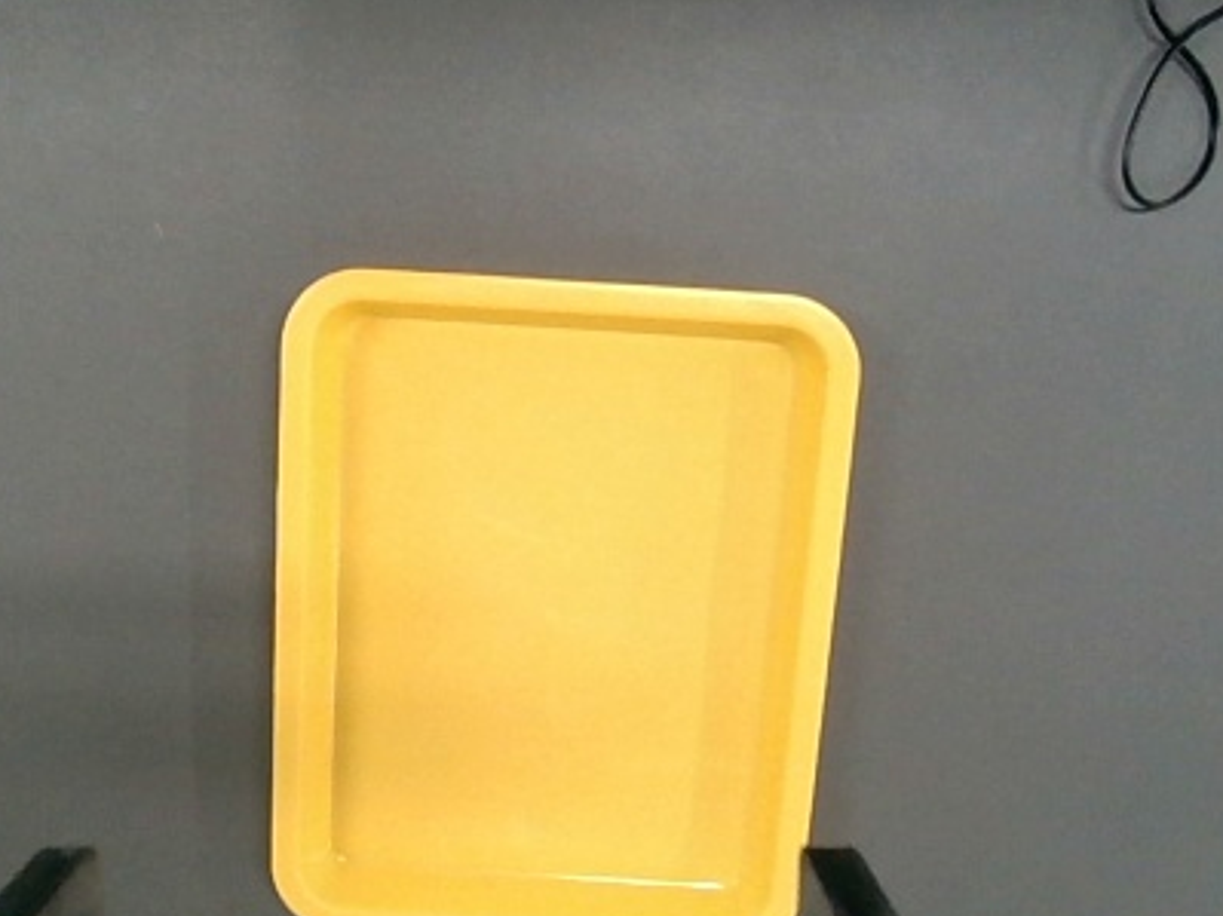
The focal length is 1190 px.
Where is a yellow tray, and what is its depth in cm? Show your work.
Location: (562, 491)
Opposite edges: (277, 597), (828, 631)
Apparent span = sqrt((828 - 277)^2 + (631 - 597)^2) = 552 px
Actual span: about 26.2 cm
Distance = focal length * actual span / apparent span = 1190 * 26.2 / 552 = 56.5 cm
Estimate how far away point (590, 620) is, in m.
0.591
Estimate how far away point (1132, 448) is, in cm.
56.8
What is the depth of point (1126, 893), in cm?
61.0
